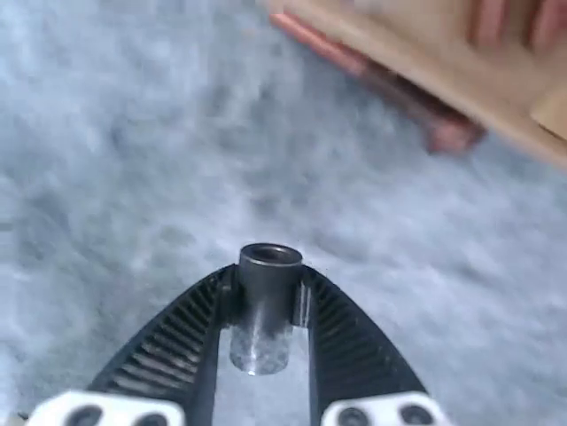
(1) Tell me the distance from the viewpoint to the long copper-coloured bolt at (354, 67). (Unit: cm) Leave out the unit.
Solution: 12.4
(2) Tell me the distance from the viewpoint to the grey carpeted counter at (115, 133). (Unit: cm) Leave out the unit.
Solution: 14.3
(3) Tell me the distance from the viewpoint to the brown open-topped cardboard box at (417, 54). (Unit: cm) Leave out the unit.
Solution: 12.6
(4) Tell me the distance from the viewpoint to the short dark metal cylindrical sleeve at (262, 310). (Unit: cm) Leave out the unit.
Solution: 11.3
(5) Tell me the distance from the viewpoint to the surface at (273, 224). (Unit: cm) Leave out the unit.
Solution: 16.3
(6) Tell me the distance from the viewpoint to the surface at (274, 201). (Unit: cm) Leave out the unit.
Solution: 15.8
